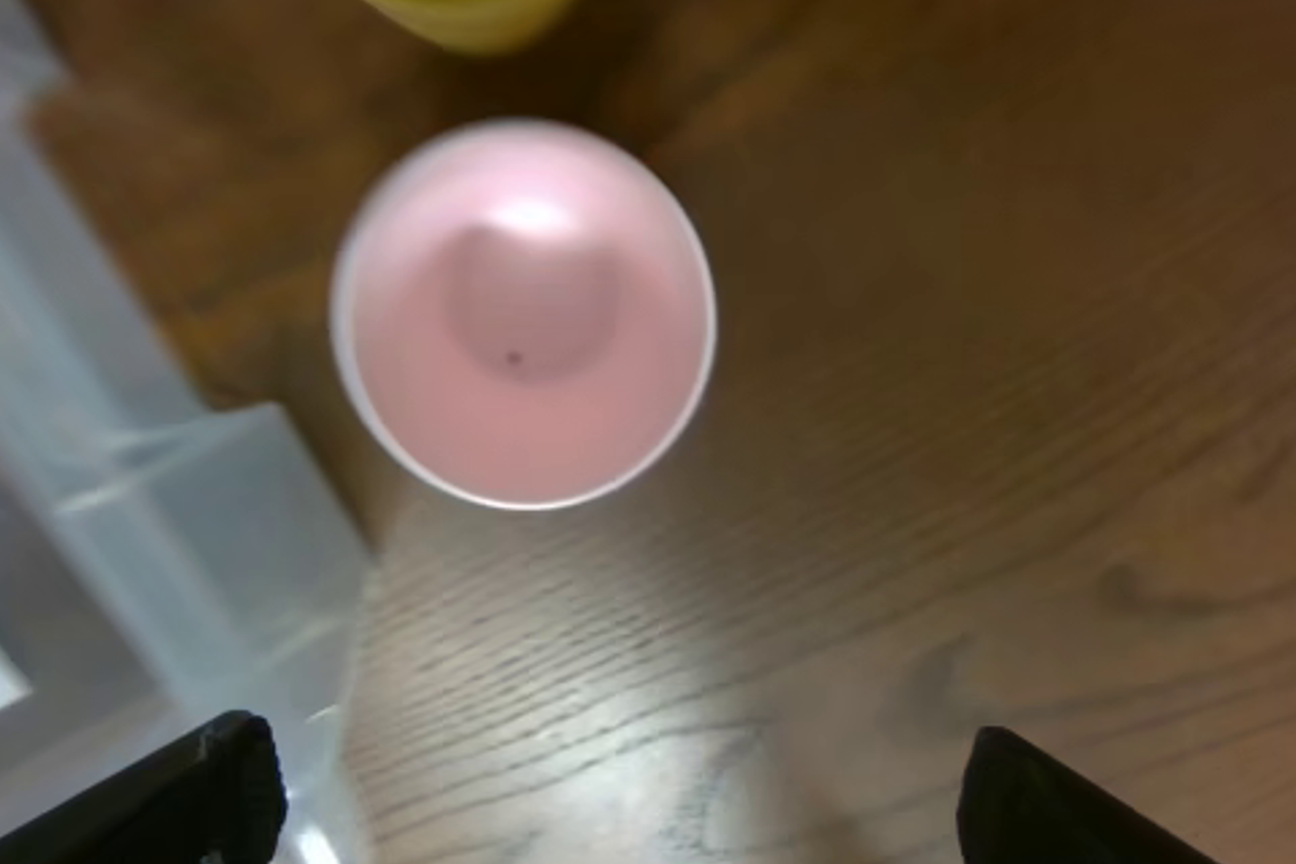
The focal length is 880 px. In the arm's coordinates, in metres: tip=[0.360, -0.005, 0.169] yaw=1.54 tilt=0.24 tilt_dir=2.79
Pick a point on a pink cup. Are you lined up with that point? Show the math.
Pink cup: at (522, 276)
Spot straight below the gripper: (566, 471)
Offset right in the image ≈ -0.013 m
Offset up in the image ≈ 0.059 m
Image right, in the arm's axes = (cos(yaw), sin(yaw)) = (cos(1.54), sin(1.54)) = (0.031, 1.000)
Image up, in the arm's axes = (-sin(yaw), cos(yaw)) = (-1.000, 0.031)
Move = offset right * image right + offset up * image up = -0.013 * (0.031, 1.000) + 0.059 * (-1.000, 0.031) = (-0.059, -0.011) m
New position = tip + move = (0.360, -0.005) + (-0.059, -0.011) = (0.301, -0.016) m
Distance to move = sqrt((-0.059)^2 + (-0.011)^2) = 0.060 m
Lined up (within 0.02 m)? 0.060 >= 0.02, so no
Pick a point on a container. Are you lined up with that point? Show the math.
Container: at (60, 562)
Spot straight below the gripper: (566, 471)
Offset right in the image ≈ -0.155 m
Offset up in the image ≈ -0.027 m
Image right, in the arm's axes = (cos(yaw), sin(yaw)) = (cos(1.54), sin(1.54)) = (0.031, 1.000)
Image up, in the arm's axes = (-sin(yaw), cos(yaw)) = (-1.000, 0.031)
Move = offset right * image right + offset up * image up = -0.155 * (0.031, 1.000) + (-0.027) * (-1.000, 0.031) = (0.022, -0.156) m
New position = tip + move = (0.360, -0.005) + (0.022, -0.156) = (0.382, -0.161) m
Distance to move = sqrt(0.022^2 + (-0.156)^2) = 0.158 m
Lined up (within 0.02 m)? 0.158 >= 0.02, so no
